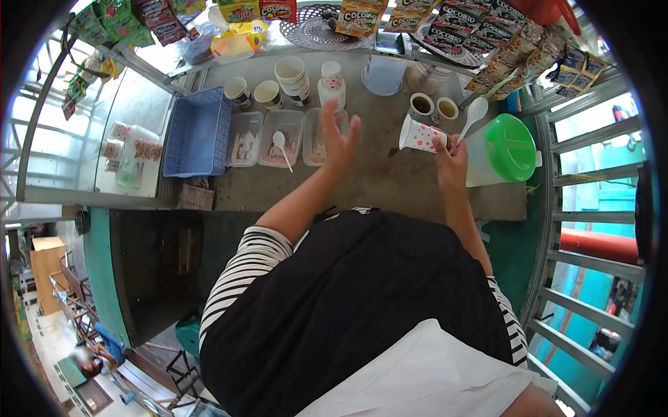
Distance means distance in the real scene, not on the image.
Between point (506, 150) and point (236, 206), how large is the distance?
2.355ft

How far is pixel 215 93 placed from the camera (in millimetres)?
536

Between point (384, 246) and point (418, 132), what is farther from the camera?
point (418, 132)

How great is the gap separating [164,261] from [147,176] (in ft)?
3.319

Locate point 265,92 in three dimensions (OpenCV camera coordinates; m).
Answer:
(-0.168, -0.340, 0.508)

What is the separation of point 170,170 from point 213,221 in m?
1.043

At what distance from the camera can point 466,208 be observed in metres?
0.348

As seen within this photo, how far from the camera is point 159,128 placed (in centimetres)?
51.4

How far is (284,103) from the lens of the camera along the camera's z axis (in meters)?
0.591

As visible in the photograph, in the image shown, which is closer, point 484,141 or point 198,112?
point 484,141

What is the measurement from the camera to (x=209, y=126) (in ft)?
2.011

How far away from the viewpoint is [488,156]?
1.151ft

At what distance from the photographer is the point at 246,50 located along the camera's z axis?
36.5 centimetres

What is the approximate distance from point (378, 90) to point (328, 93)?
0.184 m

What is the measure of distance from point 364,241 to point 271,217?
9.22 inches

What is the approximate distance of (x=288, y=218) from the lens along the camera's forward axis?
1.374ft

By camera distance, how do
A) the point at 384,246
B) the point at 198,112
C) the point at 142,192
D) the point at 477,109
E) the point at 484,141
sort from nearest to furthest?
1. the point at 384,246
2. the point at 477,109
3. the point at 484,141
4. the point at 142,192
5. the point at 198,112

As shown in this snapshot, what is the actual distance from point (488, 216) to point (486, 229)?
1.406 feet

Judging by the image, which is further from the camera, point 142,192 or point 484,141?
point 142,192

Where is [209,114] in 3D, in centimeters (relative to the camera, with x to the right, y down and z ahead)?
(-40.8, -35.3, 60.9)

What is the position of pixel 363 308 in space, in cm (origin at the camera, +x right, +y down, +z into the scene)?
(3.5, 8.6, 18.2)

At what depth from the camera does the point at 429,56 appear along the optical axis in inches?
15.39

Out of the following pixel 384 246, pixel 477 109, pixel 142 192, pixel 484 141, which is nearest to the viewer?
pixel 384 246
